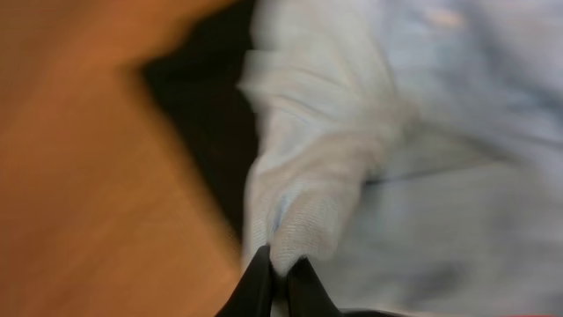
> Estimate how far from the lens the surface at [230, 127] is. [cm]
Approximately 20.0 centimeters.
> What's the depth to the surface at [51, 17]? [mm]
Approximately 281 millimeters.
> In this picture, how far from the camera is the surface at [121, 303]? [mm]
Approximately 232 millimeters.
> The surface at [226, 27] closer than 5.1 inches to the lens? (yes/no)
No.
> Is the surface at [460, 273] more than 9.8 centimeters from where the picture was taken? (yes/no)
Yes.
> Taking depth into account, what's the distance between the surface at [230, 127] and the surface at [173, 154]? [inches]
Approximately 2.3 inches.
